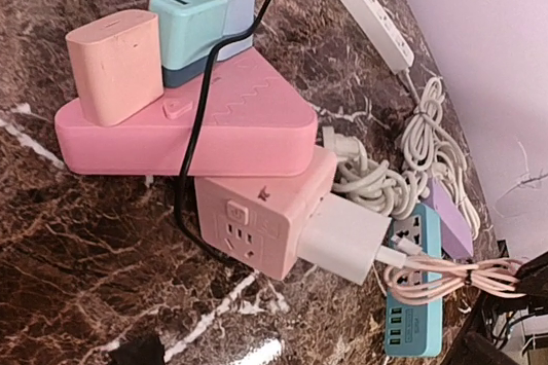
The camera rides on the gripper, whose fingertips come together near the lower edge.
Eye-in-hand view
The approach depth from the fingertips to the socket seen at 253,218 is about 0.084 metres.
The socket seen at 253,218 lies to the gripper's left.
